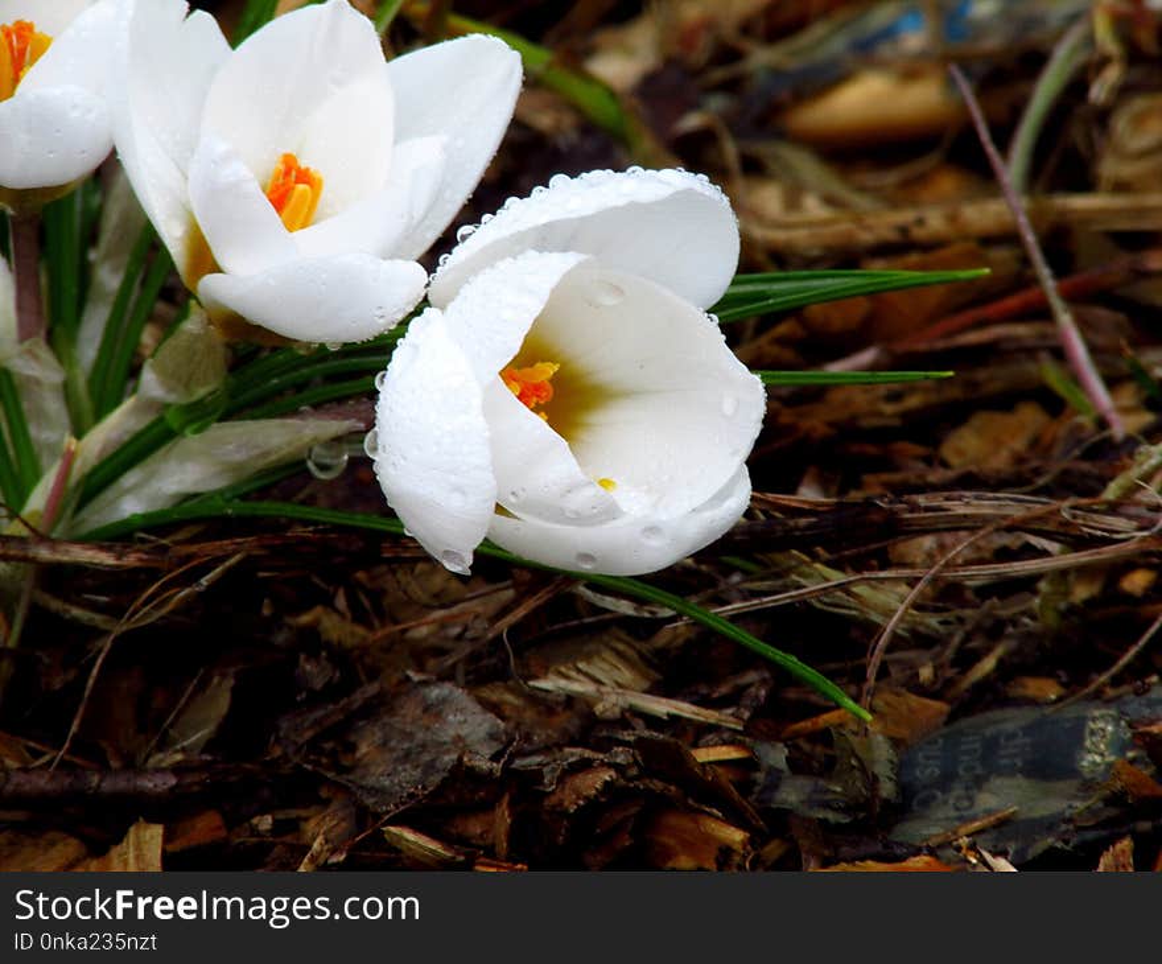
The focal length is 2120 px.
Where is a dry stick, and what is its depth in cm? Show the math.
Pixel: (1043, 270)
Endpoints: (954, 64), (1117, 439)
Apparent span = sqrt((1117 - 954)^2 + (439 - 64)^2) = 409 px
Actual span ≈ 6.5 cm
Depth = focal length * actual span / apparent span = 2120 * 6.5 / 409 = 33.7 cm
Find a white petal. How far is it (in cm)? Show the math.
Pixel: (614, 230)
Endpoints: (453, 251), (736, 227)
Apparent span = sqrt((736 - 453)^2 + (251 - 227)^2) = 284 px
Actual span ≈ 3.2 cm
Depth = focal length * actual span / apparent span = 2120 * 3.2 / 284 = 23.9 cm
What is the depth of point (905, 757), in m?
0.275
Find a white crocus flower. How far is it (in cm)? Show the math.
Pixel: (575, 380)
Endpoints: (464, 571), (693, 178)
Apparent span = sqrt((693 - 464)^2 + (571 - 178)^2) = 455 px
Actual span ≈ 5.2 cm
Depth = focal length * actual span / apparent span = 2120 * 5.2 / 455 = 24.2 cm
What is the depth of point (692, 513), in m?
0.239
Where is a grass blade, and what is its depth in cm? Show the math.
Pixel: (489, 551)
Endpoints: (87, 535), (869, 715)
Apparent span = sqrt((869 - 87)^2 + (715 - 535)^2) = 802 px
Actual span ≈ 9.9 cm
Depth = focal length * actual span / apparent span = 2120 * 9.9 / 802 = 26.2 cm
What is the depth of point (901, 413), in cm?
34.3
